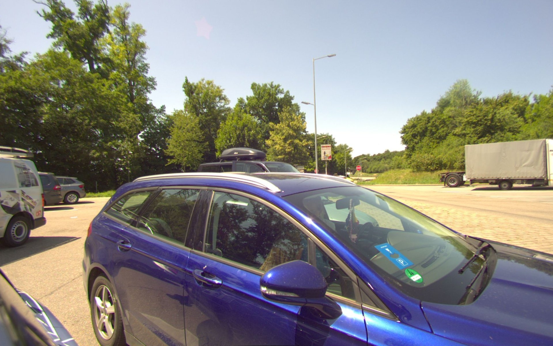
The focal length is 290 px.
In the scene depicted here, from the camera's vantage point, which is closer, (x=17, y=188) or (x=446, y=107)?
(x=17, y=188)

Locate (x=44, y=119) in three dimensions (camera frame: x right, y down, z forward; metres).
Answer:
(-17.38, -3.91, 21.90)

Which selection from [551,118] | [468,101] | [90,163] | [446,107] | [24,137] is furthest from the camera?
[446,107]

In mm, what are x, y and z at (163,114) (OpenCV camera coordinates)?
(-16317, -8357, 43242)

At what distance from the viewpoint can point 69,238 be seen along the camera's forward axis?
23.3 ft

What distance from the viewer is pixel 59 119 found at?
23.1 metres

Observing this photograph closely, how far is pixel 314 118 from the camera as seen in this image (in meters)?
27.1

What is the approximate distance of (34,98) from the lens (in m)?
26.2

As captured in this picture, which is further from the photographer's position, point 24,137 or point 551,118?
point 551,118

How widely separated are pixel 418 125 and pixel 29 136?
4907 centimetres

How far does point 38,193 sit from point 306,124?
19761 millimetres

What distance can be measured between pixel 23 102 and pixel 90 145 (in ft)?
23.2

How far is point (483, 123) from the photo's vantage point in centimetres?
3489

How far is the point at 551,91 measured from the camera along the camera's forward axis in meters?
35.1

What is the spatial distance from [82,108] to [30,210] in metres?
22.8

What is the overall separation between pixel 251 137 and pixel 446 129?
31.2m

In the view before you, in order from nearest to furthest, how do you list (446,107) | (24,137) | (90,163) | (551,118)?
(24,137), (90,163), (551,118), (446,107)

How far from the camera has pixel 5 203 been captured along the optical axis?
593cm

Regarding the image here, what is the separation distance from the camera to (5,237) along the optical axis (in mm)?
5935

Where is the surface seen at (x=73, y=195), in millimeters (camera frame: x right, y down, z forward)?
(-11040, 1252, 15953)

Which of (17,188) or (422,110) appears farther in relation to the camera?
(422,110)

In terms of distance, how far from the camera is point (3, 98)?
21.5 m

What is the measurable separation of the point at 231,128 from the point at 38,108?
61.1ft
